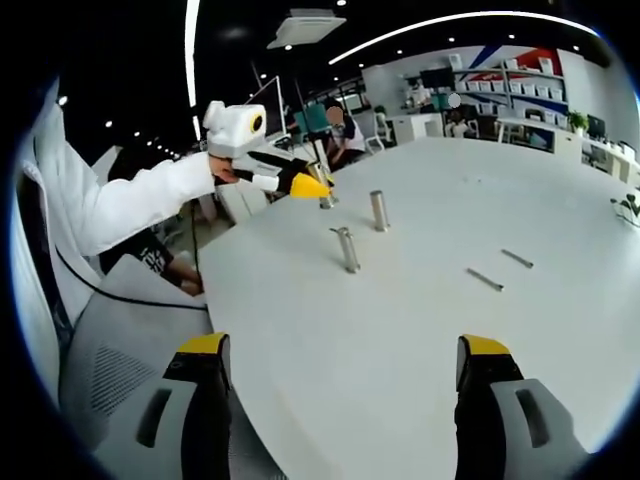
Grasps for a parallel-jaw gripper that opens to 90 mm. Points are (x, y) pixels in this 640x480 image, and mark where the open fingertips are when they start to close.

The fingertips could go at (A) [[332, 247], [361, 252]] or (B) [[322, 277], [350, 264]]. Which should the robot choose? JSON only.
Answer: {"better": "A", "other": "misses"}

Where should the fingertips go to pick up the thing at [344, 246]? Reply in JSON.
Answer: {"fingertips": [[327, 257], [367, 242]]}

